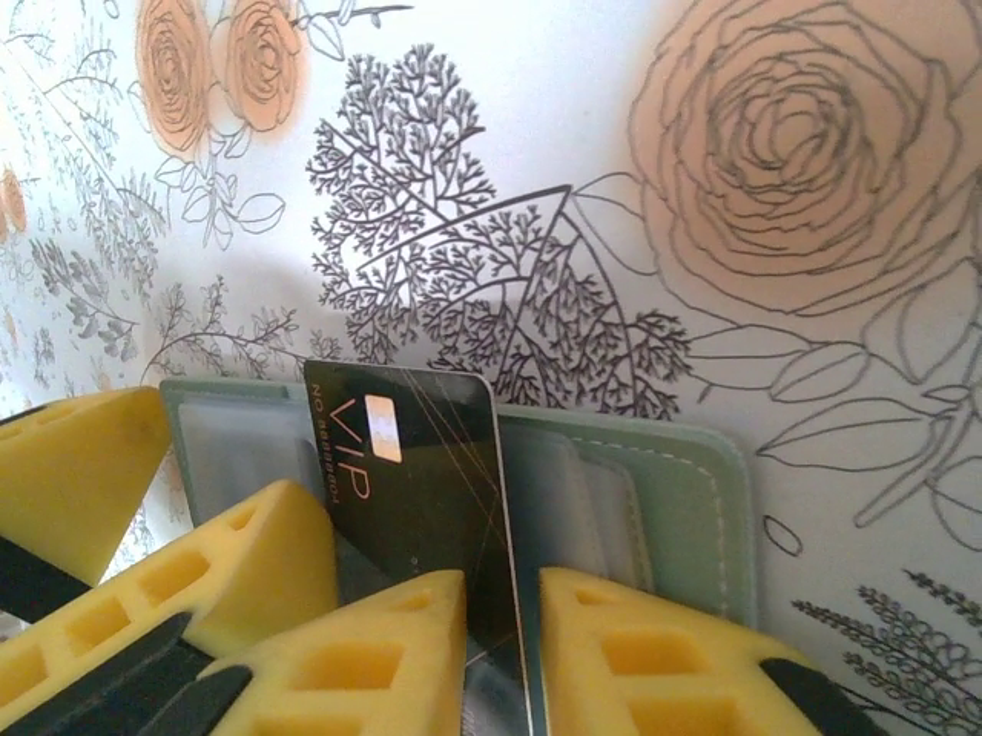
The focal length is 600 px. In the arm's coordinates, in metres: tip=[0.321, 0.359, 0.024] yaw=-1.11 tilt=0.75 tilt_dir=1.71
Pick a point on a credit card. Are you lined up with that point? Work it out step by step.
Credit card: pixel (407, 443)
Going straight down, the gripper lands at: (516, 586)
Gap right in the image ≈ -0.023 m
Gap up in the image ≈ 0.019 m
Image right, in the arm's axes = (cos(yaw), sin(yaw)) = (cos(-1.11), sin(-1.11)) = (0.445, -0.896)
Image up, in the arm's axes = (-sin(yaw), cos(yaw)) = (0.896, 0.445)
Move = gap right × image right + gap up × image up = -0.023 × (0.445, -0.896) + 0.019 × (0.896, 0.445) = (0.007, 0.029) m
New position = tip + move = (0.321, 0.359) + (0.007, 0.029) = (0.328, 0.388) m
Distance to move = √(0.007² + 0.029²) = 0.030 m
Lined up (within 0.02 m)? 0.030 ≥ 0.02, so no
